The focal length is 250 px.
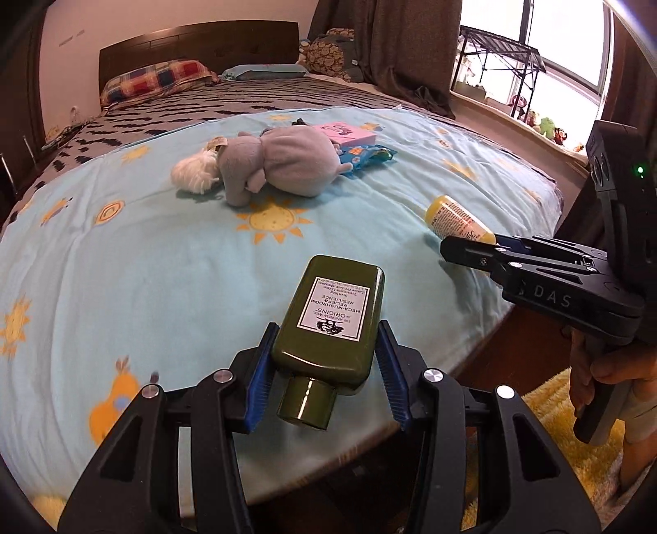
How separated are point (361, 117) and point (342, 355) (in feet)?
1.814

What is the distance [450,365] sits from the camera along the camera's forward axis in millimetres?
162

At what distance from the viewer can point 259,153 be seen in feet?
0.624

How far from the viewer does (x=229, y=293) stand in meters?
0.145

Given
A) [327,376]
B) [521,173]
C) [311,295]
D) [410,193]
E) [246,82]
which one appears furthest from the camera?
[246,82]

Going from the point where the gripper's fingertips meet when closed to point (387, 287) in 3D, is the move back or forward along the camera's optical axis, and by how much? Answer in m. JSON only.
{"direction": "forward", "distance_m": 0.030}

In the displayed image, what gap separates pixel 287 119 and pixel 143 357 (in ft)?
1.523

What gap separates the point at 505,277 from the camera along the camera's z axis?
0.345 feet

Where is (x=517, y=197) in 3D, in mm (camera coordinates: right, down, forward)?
(292, -105, 303)

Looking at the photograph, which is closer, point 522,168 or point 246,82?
point 522,168

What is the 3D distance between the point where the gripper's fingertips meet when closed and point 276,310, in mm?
33

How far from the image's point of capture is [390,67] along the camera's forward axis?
107.4 cm

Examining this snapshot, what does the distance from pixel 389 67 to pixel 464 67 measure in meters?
0.534

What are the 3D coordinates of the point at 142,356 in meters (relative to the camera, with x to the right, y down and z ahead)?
(-0.105, 0.052, 0.106)

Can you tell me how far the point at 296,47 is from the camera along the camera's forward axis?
1394mm

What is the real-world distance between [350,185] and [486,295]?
0.169 meters

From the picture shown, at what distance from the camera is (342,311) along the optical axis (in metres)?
0.105

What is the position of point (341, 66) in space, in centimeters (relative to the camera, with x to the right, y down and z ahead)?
(8.3, -132.8, 131.0)

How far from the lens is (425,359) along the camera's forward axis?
0.148 meters

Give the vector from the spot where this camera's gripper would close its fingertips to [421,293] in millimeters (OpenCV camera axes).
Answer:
(63, -16, 31)

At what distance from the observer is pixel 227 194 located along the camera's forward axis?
20.4 centimetres

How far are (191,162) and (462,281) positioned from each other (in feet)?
0.864

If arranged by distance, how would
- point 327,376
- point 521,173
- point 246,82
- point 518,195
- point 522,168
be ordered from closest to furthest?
point 327,376 → point 518,195 → point 521,173 → point 522,168 → point 246,82

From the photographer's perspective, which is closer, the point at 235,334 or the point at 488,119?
the point at 235,334

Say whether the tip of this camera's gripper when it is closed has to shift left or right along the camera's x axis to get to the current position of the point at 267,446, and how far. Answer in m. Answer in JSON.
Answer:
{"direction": "left", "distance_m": 0.030}

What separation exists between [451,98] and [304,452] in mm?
1505

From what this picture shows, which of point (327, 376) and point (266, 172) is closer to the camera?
point (327, 376)
